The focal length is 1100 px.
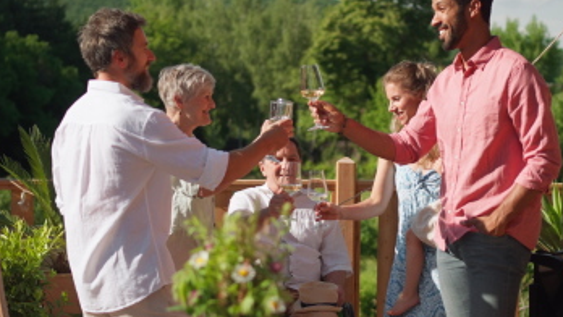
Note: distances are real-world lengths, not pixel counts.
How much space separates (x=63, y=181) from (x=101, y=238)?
0.21m

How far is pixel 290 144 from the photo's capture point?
4001 millimetres

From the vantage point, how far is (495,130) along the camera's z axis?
3281 millimetres

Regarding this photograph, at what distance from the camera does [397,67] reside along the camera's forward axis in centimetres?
417

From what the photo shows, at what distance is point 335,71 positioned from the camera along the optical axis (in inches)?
2324

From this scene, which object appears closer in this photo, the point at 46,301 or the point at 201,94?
the point at 201,94

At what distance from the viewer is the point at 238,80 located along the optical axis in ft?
258

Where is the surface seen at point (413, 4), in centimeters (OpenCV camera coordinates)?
(725, -850, 6036)

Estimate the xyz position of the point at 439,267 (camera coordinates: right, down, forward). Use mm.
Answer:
(503, 348, 3483)

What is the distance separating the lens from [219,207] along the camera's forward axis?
4.96 metres

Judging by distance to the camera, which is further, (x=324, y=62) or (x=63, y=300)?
(x=324, y=62)

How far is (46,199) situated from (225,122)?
71.4 metres

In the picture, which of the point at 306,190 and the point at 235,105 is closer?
the point at 306,190

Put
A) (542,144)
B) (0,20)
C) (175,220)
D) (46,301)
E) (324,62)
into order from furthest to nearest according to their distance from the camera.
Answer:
(324,62) > (0,20) > (46,301) > (175,220) > (542,144)

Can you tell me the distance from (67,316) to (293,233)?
48.7 inches

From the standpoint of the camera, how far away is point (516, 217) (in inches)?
129

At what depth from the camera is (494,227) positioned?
3256 millimetres

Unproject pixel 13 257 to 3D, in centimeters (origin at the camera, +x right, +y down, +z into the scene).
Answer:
(-108, 40, 444)

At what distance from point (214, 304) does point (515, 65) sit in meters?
1.74

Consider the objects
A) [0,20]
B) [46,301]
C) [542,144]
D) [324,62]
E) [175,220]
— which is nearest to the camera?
[542,144]

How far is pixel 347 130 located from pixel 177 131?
0.73m

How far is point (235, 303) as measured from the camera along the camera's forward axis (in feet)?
5.86

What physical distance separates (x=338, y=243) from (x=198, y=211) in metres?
0.84
